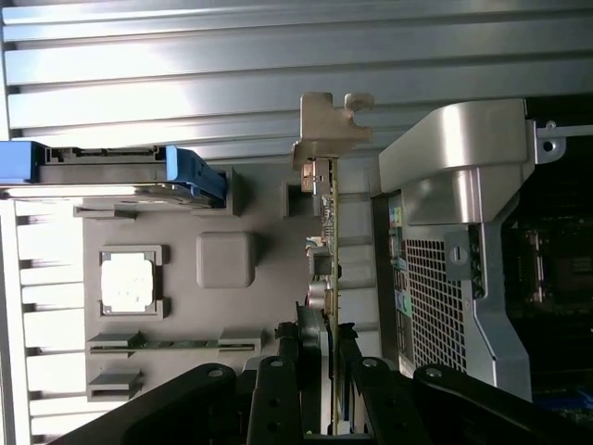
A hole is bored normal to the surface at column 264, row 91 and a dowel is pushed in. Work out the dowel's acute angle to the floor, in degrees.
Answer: 90
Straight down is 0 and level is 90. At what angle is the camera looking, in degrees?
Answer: 3
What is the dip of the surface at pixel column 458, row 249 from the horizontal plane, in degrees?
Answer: 12
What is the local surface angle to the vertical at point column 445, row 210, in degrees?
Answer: 7
